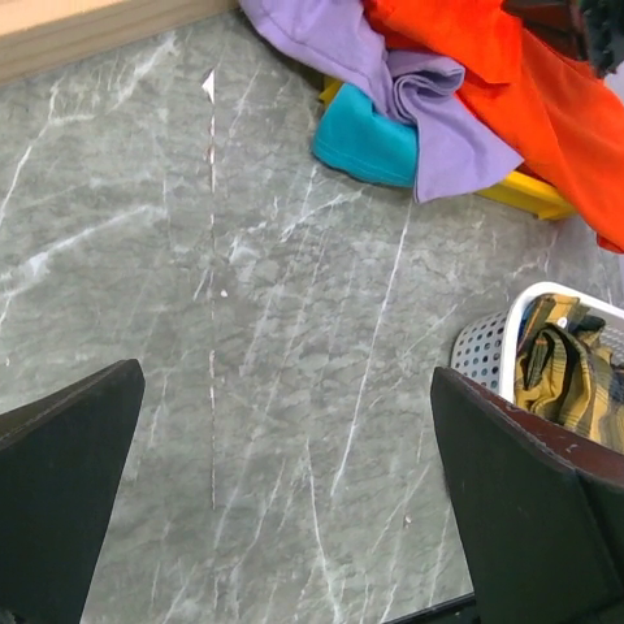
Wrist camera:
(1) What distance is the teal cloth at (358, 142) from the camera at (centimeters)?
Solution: 39.8 cm
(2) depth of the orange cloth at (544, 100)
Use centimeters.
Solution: 48.7 cm
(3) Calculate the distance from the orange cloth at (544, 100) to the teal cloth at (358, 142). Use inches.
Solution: 8.7 in
